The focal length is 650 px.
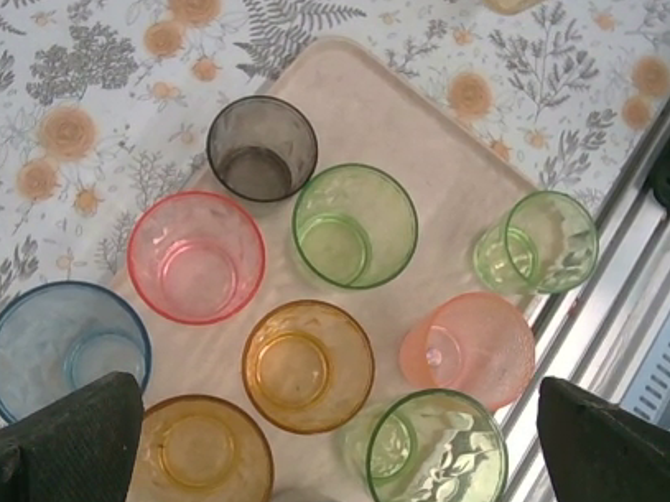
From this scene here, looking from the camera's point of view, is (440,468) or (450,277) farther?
(450,277)

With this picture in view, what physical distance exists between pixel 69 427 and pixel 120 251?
15.33 inches

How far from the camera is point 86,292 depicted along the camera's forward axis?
338 millimetres

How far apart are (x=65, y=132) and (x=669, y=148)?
0.510 metres

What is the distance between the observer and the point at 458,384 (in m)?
0.442

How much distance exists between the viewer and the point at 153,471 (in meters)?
0.334

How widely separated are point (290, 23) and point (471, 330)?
29.1 centimetres

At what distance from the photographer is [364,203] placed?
47.1 cm

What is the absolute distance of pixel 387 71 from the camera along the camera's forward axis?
1.774 ft

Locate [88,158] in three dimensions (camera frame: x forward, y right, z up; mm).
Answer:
(489, -185, 68)

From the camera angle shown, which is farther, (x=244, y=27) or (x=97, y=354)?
(x=244, y=27)

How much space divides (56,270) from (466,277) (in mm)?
315

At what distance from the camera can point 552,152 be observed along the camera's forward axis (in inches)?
22.31

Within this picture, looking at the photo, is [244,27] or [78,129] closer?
[78,129]

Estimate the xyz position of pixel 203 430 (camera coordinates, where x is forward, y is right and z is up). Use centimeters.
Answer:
(34.4, -7.2, -9.8)

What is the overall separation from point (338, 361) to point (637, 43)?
0.412 metres

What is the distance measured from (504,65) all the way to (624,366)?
0.914 feet

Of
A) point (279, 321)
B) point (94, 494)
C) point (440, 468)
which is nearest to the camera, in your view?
point (94, 494)

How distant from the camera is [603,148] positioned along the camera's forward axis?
577 mm

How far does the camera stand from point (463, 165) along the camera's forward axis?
1.782ft

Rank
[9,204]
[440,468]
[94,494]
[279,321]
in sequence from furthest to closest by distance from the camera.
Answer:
[9,204]
[279,321]
[440,468]
[94,494]

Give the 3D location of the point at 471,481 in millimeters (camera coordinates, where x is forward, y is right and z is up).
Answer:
(358, 78, -131)

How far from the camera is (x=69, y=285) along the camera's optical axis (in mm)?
335
